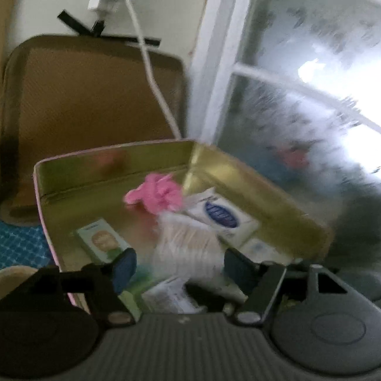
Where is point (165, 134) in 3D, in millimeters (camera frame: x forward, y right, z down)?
(446, -52, -118)

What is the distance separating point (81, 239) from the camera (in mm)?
224

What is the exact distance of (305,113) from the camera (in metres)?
0.366

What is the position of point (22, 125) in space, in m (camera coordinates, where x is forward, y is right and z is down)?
(0.262, -0.269, -0.109)

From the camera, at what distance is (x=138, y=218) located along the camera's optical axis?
0.939 ft

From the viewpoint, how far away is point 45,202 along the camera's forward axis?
26.1 cm

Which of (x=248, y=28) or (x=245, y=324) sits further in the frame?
(x=248, y=28)

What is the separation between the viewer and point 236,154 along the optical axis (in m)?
0.512

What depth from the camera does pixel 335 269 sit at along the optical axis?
0.377 metres

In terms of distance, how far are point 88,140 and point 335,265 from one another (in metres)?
0.553

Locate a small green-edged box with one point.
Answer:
(103,239)

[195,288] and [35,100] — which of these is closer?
[195,288]

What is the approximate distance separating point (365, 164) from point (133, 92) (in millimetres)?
442

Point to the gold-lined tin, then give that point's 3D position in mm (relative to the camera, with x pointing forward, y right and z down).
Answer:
(260, 187), at (342, 113, -5)

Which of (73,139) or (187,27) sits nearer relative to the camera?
(73,139)

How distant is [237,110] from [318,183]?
24.1 cm

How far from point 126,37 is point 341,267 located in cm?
63.1

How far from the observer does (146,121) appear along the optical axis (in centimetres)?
40.5

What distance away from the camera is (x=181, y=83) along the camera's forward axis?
428 mm
